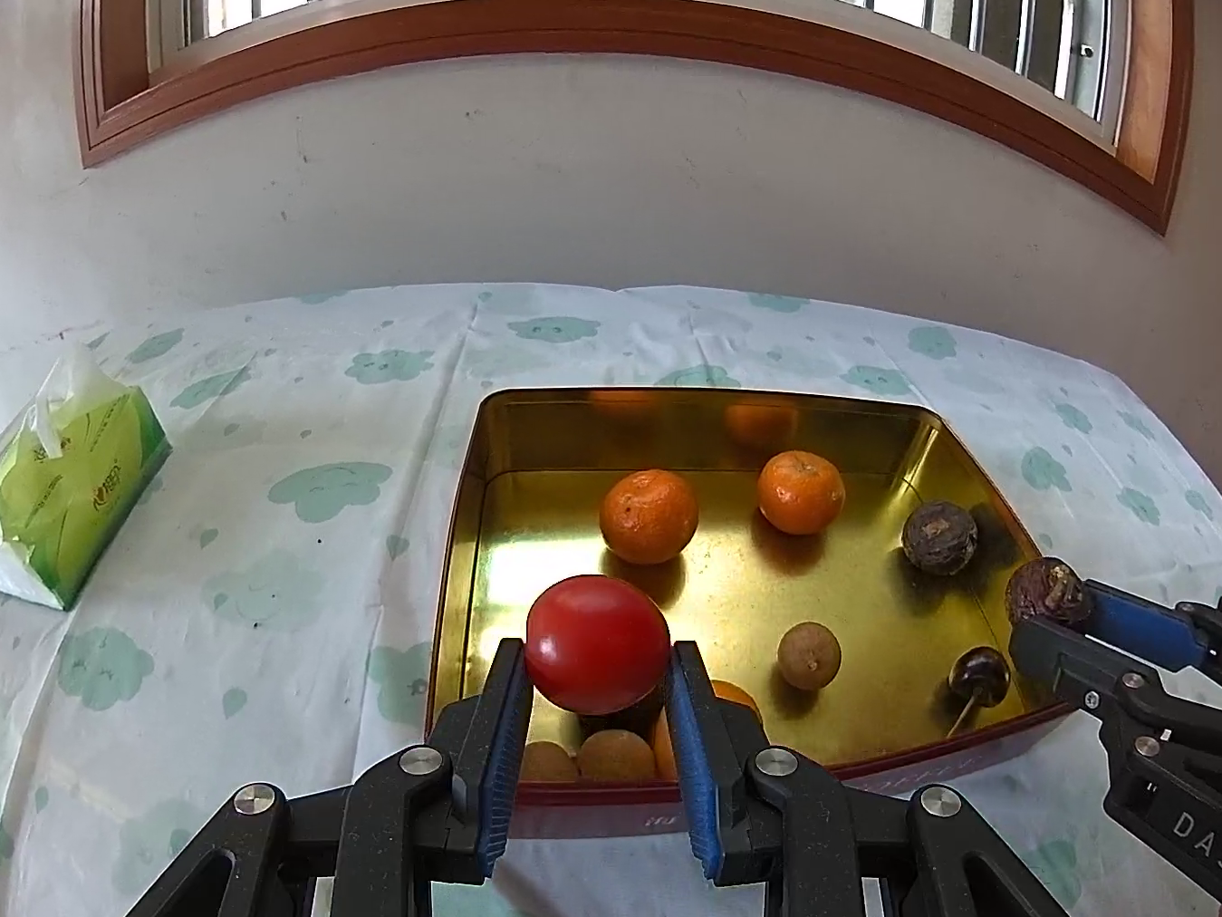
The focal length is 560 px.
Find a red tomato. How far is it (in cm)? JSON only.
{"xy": [594, 634], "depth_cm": 10.8}
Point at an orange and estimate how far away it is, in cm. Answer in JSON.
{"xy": [801, 487], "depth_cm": 23.8}
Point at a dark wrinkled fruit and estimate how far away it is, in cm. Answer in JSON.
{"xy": [942, 532], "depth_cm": 22.4}
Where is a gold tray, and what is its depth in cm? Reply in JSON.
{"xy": [544, 455], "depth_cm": 27.0}
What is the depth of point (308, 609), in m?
0.213
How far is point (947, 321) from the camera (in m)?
0.587
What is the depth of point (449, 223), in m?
0.532
